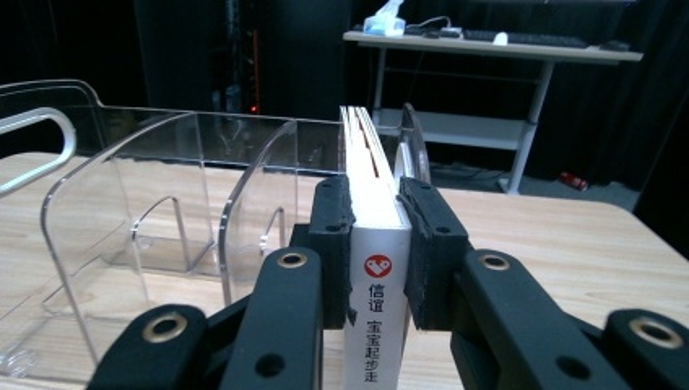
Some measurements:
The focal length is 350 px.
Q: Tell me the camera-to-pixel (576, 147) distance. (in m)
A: The depth is 2.01 metres.
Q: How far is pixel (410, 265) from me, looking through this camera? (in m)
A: Its depth is about 0.09 metres.
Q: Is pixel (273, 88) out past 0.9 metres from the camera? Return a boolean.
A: true
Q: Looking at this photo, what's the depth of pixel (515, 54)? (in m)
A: The depth is 1.23 metres.
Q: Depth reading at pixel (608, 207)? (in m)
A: I'd say 0.42 metres.
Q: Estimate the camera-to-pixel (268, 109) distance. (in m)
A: 1.88 metres, roughly.
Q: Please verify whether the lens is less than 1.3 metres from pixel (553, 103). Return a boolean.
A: false
